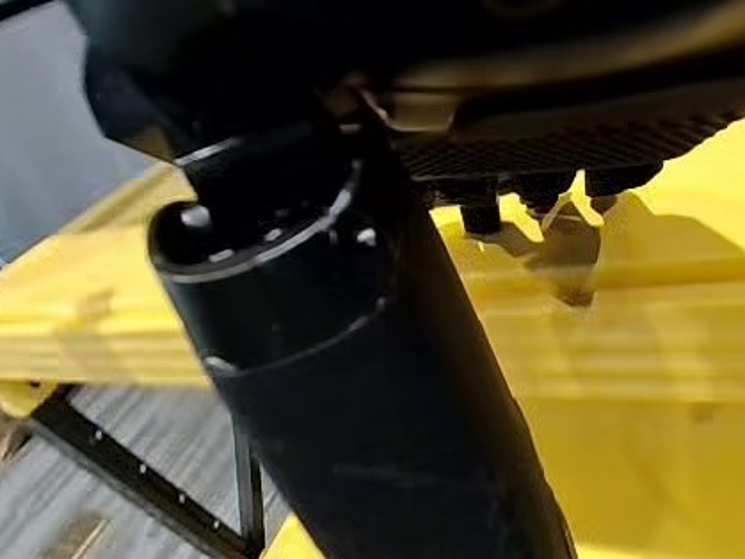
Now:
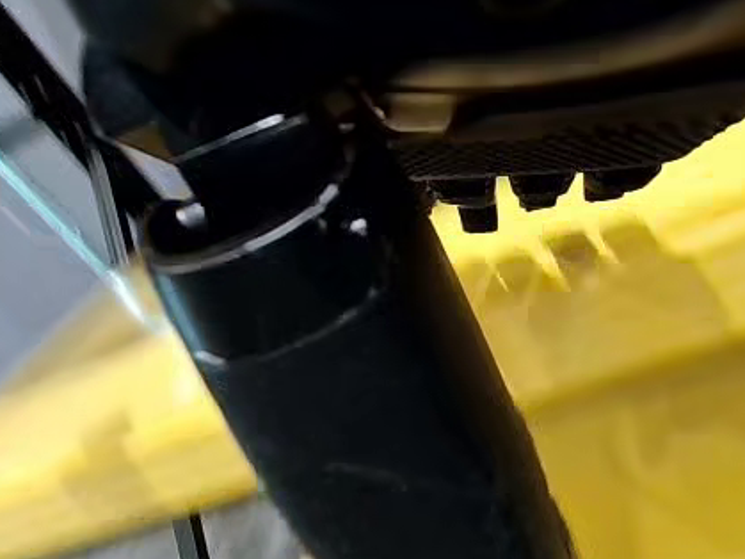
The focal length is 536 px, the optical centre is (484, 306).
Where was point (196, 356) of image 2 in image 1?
on the gripper
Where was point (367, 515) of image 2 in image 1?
on the gripper
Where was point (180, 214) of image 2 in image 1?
on the gripper
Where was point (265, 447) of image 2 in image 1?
on the gripper
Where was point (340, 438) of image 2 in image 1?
on the gripper
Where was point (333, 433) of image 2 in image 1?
on the gripper
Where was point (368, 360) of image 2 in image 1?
on the gripper
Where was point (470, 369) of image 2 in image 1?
on the gripper
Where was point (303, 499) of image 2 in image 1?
on the gripper
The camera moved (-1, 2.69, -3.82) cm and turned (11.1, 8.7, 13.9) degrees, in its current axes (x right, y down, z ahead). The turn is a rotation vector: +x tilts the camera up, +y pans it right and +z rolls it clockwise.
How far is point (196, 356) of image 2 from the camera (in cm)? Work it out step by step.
Match in image 1: it moves with the camera, so can't triangulate
Depth by eye ≈ 5.9 cm
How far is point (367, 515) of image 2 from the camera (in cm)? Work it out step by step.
Match in image 1: it moves with the camera, so can't triangulate
Depth by eye ≈ 6.7 cm
